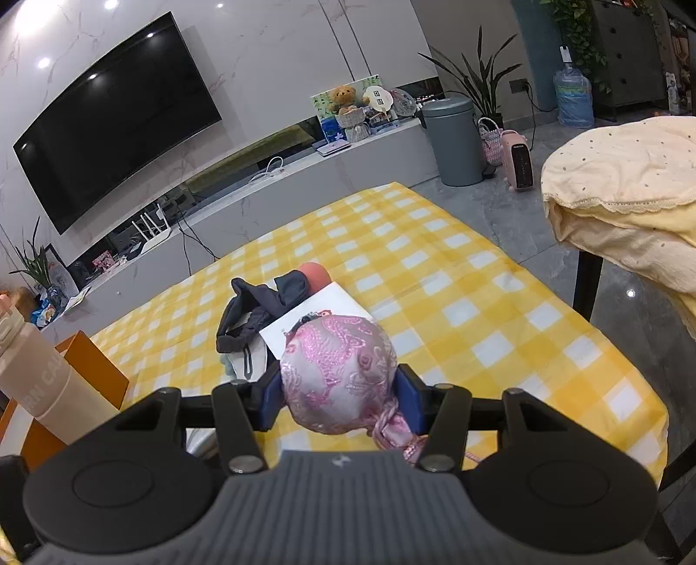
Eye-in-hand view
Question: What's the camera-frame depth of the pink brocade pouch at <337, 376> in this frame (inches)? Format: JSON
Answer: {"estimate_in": 4.4}

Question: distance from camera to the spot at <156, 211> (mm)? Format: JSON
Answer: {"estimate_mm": 1529}

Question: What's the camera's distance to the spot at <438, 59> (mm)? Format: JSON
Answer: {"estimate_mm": 1399}

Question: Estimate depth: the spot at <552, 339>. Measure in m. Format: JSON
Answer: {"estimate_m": 0.224}

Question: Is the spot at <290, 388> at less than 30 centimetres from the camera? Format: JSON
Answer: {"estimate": true}

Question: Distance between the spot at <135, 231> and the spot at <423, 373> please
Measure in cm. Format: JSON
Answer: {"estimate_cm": 186.6}

